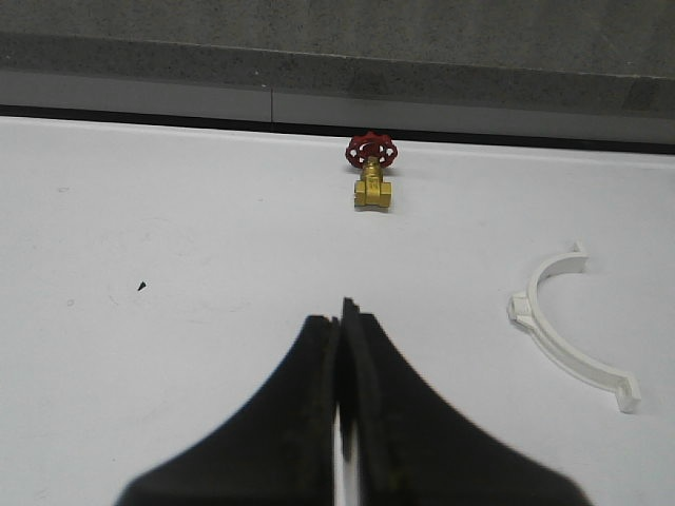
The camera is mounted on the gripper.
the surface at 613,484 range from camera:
32.2cm.
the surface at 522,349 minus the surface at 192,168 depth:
-13.2cm.
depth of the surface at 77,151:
52.8cm.
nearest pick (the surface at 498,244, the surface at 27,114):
The surface at 498,244.
